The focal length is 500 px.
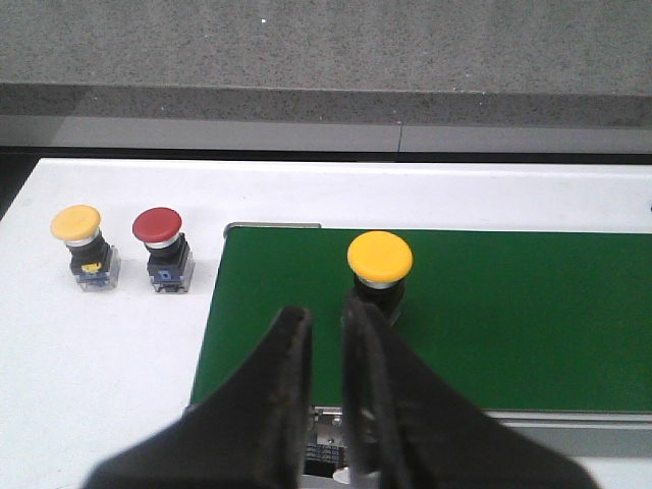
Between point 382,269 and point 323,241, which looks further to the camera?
point 323,241

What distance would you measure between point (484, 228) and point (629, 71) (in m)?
0.229

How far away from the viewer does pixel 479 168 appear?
1.860ft

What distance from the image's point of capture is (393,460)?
66 millimetres

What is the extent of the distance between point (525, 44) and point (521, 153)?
12.3cm

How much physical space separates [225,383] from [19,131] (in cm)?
59.3

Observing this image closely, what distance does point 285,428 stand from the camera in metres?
0.072

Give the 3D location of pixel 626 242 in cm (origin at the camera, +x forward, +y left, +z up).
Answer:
(39.8, -23.6, -1.7)

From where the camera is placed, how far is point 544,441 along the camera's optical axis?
34.9 cm

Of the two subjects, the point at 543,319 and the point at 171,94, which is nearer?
the point at 543,319

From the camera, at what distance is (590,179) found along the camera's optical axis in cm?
55.3

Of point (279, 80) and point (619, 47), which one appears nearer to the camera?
point (279, 80)

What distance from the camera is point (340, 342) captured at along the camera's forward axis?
33.7cm

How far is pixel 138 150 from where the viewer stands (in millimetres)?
578

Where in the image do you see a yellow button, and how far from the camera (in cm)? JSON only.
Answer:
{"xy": [379, 263], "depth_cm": 30.0}

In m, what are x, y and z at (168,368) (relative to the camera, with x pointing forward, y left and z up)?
(0.397, 0.125, -0.116)

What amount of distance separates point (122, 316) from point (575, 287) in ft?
1.191

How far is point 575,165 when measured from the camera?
568 millimetres
